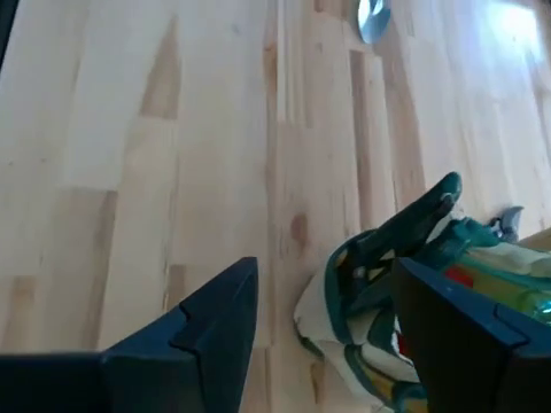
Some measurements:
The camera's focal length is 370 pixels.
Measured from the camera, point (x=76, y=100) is 31.2 centimetres away.
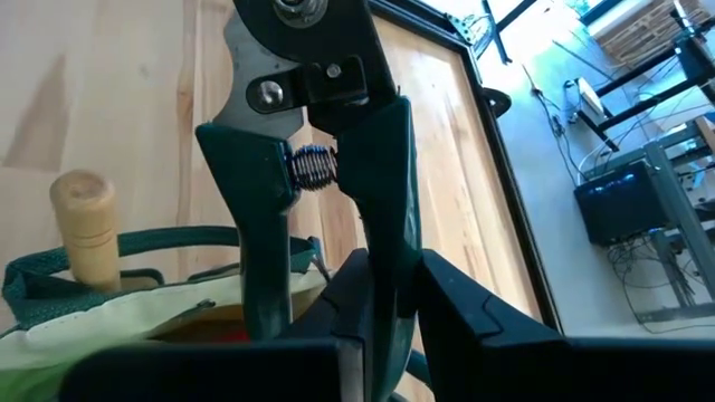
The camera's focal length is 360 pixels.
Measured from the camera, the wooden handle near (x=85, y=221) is 12.1 centimetres away.
